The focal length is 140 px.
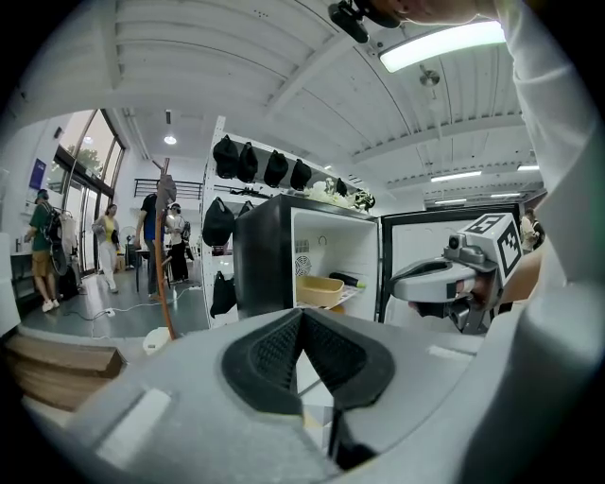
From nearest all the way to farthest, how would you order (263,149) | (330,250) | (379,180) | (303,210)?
(303,210) → (330,250) → (263,149) → (379,180)

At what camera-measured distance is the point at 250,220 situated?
31.3cm

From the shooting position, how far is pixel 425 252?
347 mm

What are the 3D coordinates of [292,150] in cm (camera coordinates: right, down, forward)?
(-15.9, -155.7, 224.5)

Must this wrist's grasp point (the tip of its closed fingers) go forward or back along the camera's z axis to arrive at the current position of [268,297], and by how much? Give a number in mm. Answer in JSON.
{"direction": "forward", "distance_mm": 151}

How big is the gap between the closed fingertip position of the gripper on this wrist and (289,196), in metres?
0.183

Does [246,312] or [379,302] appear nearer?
[246,312]

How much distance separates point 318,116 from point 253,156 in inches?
64.76

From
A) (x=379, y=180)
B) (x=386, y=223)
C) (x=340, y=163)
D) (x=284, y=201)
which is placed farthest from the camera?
(x=379, y=180)

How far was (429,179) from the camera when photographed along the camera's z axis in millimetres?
3107

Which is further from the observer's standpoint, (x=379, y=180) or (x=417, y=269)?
(x=379, y=180)

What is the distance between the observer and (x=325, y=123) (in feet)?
6.083

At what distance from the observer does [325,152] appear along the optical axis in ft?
7.945

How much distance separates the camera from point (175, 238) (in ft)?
7.170

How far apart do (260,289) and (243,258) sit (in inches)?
4.44

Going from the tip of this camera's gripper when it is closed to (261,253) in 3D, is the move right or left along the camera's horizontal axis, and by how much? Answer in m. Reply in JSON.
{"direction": "left", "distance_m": 0.088}

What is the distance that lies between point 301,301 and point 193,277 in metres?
3.092

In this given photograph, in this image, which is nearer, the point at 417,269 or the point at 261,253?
the point at 417,269

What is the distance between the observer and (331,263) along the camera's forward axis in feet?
2.032

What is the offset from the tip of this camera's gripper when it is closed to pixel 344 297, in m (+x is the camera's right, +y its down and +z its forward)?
(0.127, 0.127, 0.312)

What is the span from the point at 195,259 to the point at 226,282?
2684 millimetres

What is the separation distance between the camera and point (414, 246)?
0.375m

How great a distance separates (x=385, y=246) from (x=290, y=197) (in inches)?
14.98

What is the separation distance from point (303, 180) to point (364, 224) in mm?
800

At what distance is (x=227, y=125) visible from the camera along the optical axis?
4.860 feet

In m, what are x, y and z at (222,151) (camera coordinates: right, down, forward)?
(-0.440, -0.494, 0.662)

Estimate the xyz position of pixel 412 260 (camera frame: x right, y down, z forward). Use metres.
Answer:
(0.346, 0.064, 0.379)
